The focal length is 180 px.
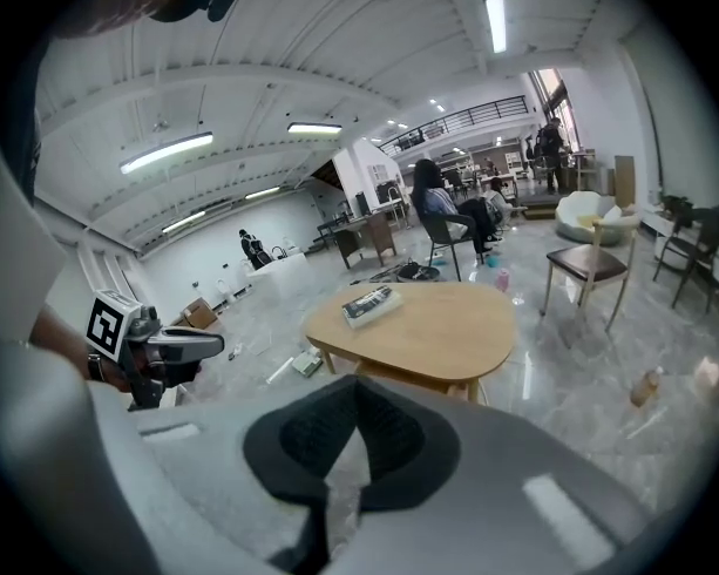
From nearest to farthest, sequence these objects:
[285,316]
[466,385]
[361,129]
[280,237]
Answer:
1. [466,385]
2. [285,316]
3. [361,129]
4. [280,237]

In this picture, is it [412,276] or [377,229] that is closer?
[412,276]

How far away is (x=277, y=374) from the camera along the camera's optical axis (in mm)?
1336

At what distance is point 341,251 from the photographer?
2992 mm

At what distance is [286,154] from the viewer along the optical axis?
3.62m

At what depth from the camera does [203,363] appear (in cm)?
193.8

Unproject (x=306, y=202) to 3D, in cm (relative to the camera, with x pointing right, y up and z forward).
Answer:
(-184.2, 297.9, 572.4)

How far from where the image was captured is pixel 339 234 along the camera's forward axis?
9.570 feet

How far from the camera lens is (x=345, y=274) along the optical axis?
298.6cm

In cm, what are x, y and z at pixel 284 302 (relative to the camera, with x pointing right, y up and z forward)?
(-128.7, -25.2, 290.0)

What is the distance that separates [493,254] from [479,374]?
6.366 ft

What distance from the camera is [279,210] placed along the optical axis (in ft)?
17.60

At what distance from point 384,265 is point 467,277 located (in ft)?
4.17

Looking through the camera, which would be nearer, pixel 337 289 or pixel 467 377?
pixel 467 377

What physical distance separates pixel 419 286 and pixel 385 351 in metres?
0.43

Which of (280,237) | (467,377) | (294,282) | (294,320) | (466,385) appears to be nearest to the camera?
(467,377)

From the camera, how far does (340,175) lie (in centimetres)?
483.8

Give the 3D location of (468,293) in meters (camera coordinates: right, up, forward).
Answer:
(0.463, -0.027, 0.685)

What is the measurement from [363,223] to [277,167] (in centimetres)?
373.6

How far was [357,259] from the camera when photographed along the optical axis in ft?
11.46

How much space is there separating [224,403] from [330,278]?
7.658ft

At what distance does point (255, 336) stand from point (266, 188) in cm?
459.9
